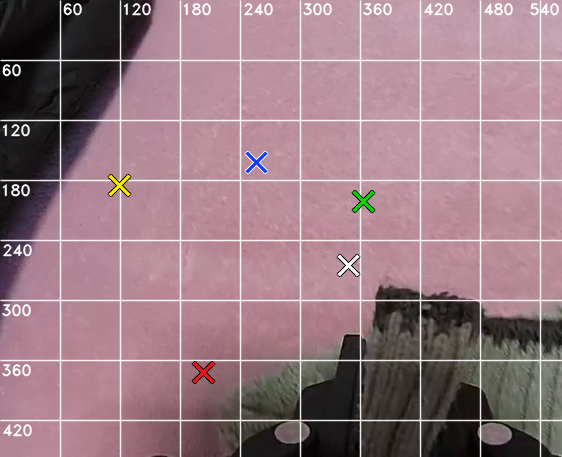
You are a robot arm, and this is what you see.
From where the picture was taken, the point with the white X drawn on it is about 14.0 centimetres away.
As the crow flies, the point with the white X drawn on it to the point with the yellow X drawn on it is 10.4 centimetres.
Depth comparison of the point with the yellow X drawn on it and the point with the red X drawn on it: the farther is the point with the yellow X drawn on it.
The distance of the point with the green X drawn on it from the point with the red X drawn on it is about 7.9 centimetres.
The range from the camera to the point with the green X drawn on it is 14.8 centimetres.
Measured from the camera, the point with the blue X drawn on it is 16.5 centimetres away.
